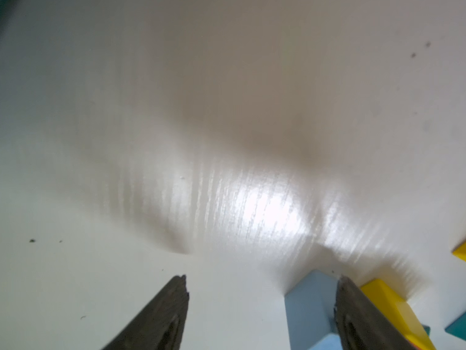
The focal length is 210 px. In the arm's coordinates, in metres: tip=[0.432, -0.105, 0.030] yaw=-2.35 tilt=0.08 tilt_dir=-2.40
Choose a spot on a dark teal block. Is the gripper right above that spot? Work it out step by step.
Dark teal block: at (310, 301)
Going straight down, the gripper lands at: (259, 257)
Offset right in the picture ~ 0.025 m
Offset up in the picture ~ -0.017 m
Picture right, in the arm's axes = (cos(yaw), sin(yaw)) = (cos(-2.35), sin(-2.35)) = (-0.703, -0.711)
Picture up, in the arm's axes = (-sin(yaw), cos(yaw)) = (0.711, -0.703)
Move = offset right * picture right + offset up * picture up = 0.025 * (-0.703, -0.711) + (-0.017) * (0.711, -0.703) = (-0.030, -0.006) m
New position = tip + move = (0.432, -0.105) + (-0.030, -0.006) = (0.402, -0.111) m
Distance to move = sqrt((-0.030)**2 + (-0.006)**2) = 0.031 m
Lined up (within 0.02 m)? 0.031 >= 0.02, so no
